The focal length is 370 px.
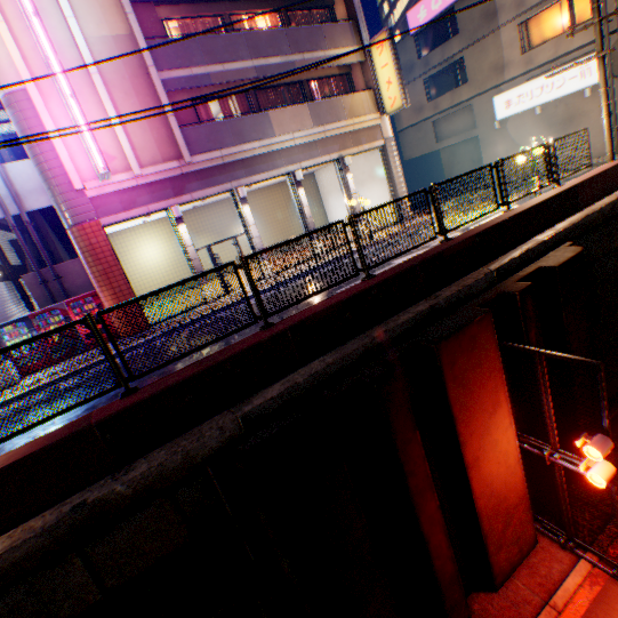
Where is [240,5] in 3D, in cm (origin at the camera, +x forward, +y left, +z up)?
(1613, 302, 1363)

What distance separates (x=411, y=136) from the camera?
97.8 ft

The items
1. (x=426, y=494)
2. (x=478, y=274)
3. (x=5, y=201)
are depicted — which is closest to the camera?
(x=426, y=494)

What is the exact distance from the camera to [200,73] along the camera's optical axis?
1448 cm

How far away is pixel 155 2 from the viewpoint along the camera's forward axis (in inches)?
574

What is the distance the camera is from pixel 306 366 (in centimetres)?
626

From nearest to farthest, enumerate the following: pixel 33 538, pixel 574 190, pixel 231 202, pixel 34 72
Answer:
pixel 33 538
pixel 574 190
pixel 34 72
pixel 231 202

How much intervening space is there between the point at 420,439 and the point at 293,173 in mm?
13715

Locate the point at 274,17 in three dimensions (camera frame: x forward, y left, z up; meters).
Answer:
(17.22, 1.60, 13.99)

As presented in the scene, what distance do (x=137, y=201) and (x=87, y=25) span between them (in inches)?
239

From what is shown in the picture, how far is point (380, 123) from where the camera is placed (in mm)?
18757

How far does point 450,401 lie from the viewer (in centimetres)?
657

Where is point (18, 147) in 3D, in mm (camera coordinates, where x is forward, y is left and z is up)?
(19995, 15497, 8673)

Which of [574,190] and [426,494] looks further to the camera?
[574,190]

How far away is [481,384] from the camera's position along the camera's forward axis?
6926 millimetres

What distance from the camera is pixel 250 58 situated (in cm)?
1528

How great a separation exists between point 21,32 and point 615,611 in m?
21.8

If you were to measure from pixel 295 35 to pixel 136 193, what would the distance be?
9991mm

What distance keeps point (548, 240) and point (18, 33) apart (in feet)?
56.7

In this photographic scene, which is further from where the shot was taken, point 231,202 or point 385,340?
point 231,202

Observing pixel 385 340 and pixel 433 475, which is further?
pixel 433 475

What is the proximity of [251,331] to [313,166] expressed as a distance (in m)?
10.4

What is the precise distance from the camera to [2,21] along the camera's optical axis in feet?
38.2
